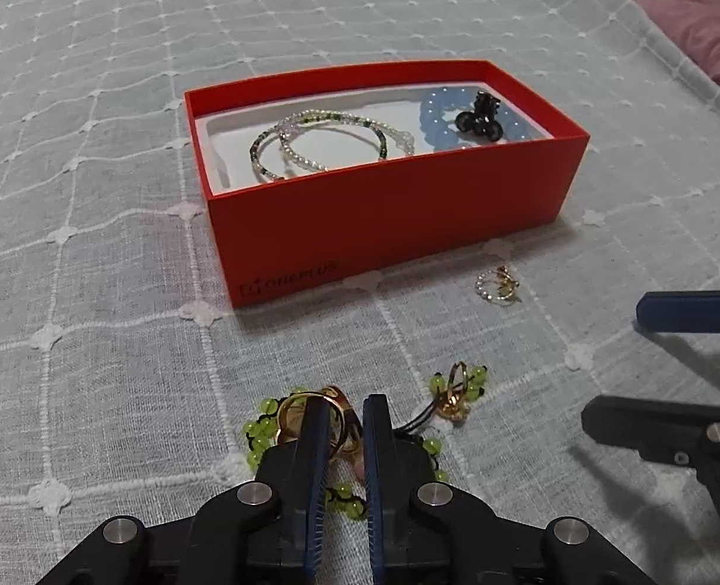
Prompt: Please report the distance between the lens and the point at (138, 308). I need it in cm. Digits only.
Response: 16.6

Prompt: Tell me the distance from the viewpoint to the point at (174, 142). I need it in cm. Digits only.
Response: 25.2

Prompt: Tell me which of the point at (29, 521) and the point at (500, 65) is more distant from the lens.
Response: point at (500, 65)

